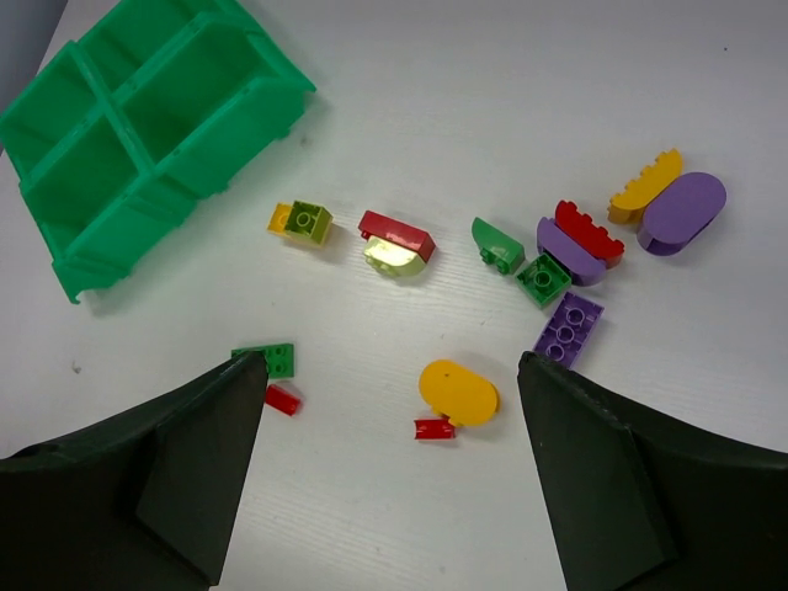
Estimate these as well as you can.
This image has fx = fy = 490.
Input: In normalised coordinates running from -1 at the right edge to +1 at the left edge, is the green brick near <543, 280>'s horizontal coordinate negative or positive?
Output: Negative.
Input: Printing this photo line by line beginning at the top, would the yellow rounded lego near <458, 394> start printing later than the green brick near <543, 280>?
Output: Yes.
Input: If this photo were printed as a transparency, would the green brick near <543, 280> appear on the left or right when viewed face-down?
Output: Left.
